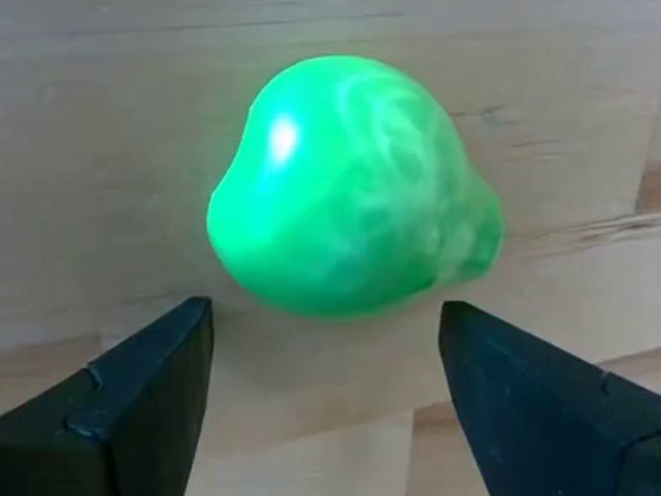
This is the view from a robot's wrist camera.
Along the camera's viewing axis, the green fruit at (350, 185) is 8.0 cm out.
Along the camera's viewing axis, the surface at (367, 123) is 8.0 cm out.
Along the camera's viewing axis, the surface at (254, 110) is 8.9 cm out.
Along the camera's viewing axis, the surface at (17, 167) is 8.2 cm out.
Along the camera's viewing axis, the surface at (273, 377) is 11.8 cm out.
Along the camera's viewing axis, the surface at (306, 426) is 12.7 cm out.
